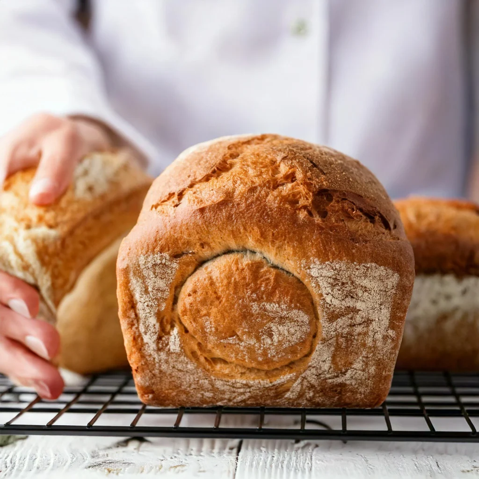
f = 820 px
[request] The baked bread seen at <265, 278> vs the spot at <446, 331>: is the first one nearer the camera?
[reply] yep
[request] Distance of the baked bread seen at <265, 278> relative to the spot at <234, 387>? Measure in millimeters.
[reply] about 49 millimeters
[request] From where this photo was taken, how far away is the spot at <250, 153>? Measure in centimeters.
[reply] about 33.4 centimeters
